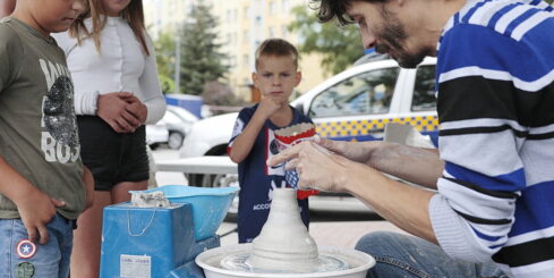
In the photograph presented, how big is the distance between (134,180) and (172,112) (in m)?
19.3

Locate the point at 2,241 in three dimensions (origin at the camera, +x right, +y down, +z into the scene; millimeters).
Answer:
(-795, 295, 1956)

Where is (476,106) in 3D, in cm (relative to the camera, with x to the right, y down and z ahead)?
(41, -7, 139)

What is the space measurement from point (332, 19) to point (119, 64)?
1.05 m

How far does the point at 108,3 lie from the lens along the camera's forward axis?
2.62 m

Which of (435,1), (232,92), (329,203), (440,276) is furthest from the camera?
(232,92)

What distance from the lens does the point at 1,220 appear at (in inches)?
77.3

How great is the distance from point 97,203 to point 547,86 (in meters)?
1.73

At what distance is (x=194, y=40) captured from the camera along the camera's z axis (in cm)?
5460

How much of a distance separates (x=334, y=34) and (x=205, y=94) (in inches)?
545

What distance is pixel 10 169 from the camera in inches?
73.6

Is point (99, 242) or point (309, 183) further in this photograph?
point (99, 242)

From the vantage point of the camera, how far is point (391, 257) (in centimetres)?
209

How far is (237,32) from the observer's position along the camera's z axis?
69516mm

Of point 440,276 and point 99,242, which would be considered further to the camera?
point 99,242

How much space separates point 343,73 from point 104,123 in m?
5.25

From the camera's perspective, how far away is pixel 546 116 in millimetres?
1427

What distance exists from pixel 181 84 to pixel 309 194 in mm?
52809

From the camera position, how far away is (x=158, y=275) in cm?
172

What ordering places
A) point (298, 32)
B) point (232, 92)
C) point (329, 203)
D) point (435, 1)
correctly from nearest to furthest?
point (435, 1) < point (329, 203) < point (298, 32) < point (232, 92)

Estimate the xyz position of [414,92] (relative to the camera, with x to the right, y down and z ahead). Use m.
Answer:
(1.45, -0.49, 7.07)

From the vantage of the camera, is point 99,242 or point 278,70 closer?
point 99,242

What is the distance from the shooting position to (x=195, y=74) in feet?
177
